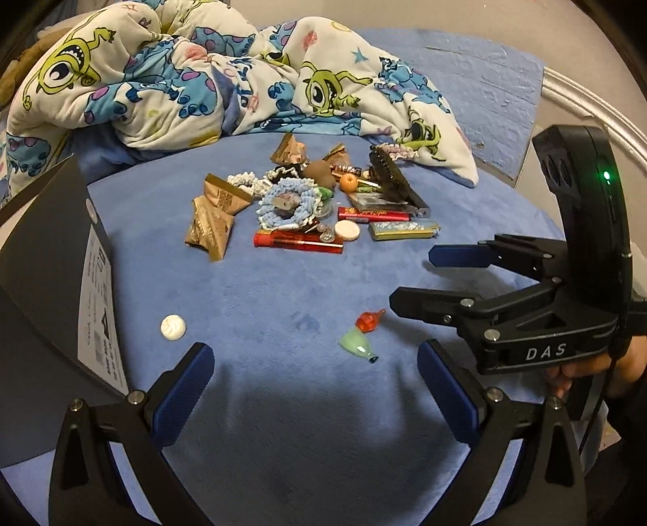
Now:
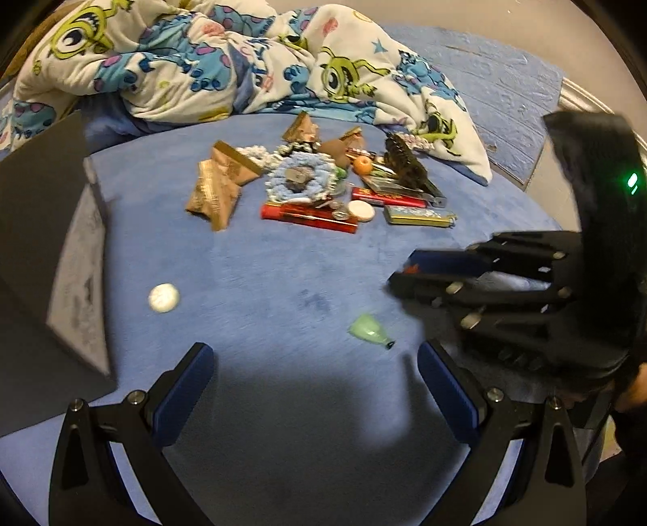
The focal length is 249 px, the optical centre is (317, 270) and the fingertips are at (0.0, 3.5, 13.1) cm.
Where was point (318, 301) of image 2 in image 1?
[309, 321]
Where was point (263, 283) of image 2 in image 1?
[259, 308]
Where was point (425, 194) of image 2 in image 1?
[409, 207]
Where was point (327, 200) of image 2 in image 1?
[314, 223]
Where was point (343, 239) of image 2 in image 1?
[330, 261]
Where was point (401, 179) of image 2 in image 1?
[385, 193]
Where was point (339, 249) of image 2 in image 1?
[326, 270]
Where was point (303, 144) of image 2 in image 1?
[289, 168]
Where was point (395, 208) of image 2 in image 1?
[379, 224]
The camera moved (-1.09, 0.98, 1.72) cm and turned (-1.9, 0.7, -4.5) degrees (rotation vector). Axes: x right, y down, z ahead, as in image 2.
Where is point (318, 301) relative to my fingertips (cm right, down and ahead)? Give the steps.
In image 1: (309, 321)
Lens distortion: small
Without the rotation = (309, 321) rotated by (1.9, -0.7, 4.5) degrees = (302, 312)
Shift in x = 302 − 318 = -16 px
Pixels from centre = 302 − 317 = -15 px
Depth = (focal length × move right − pixels from centre × move ahead) / shift = (249 × (-1.09) − (-15) × 1.72) / (-16) = (-271.41 − (-25.8)) / (-16) = -245.61 / (-16) = 15.4 cm
Right of the camera = (x − centre x) × depth / focal length = (318 − 317) × 15.4 / 249 = 0.1 cm
Down from the camera = (y − centre y) × depth / focal length = (301 − 270) × 15.4 / 249 = 1.9 cm
Offset = (right, down, depth) − fingertips = (0.1, 1.9, 15.4) − (0.0, 3.5, 13.1) = (0.1, -1.6, 2.3) cm
If I closed now, would that point be between the fingertips? no
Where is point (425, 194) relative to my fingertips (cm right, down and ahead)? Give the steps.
In image 1: (409, 207)
Lens distortion: too large to triangulate
Estimated depth ≈ 24.5 cm
Right of the camera ≈ 11.8 cm
Down from the camera ≈ -8.3 cm
Offset = (right, down, depth) − fingertips = (11.8, -8.3, 24.5) − (0.0, 3.5, 13.1) = (11.8, -11.8, 11.4) cm
If I closed now, would that point be between the fingertips? no
